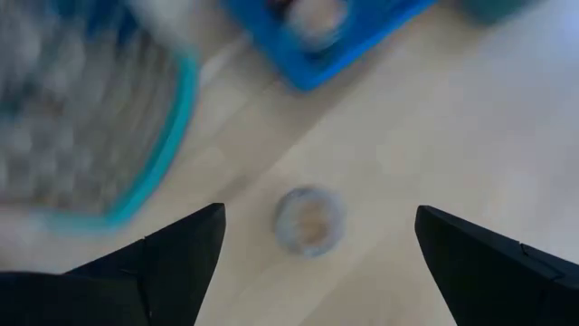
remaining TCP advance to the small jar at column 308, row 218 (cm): 5.0
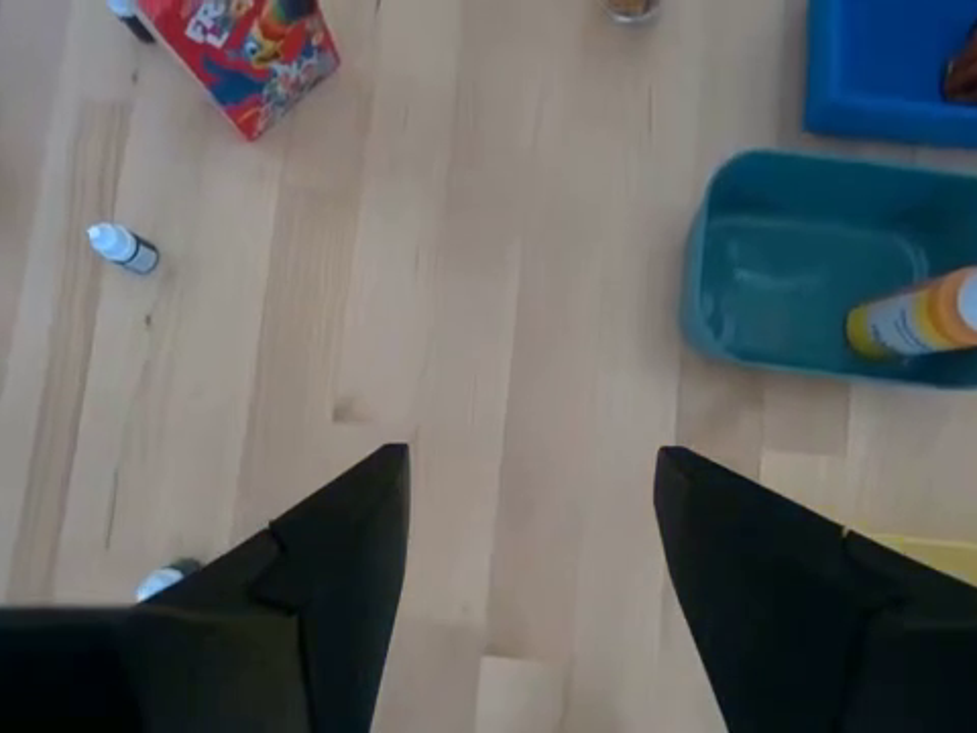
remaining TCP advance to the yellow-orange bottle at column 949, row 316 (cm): 18.1
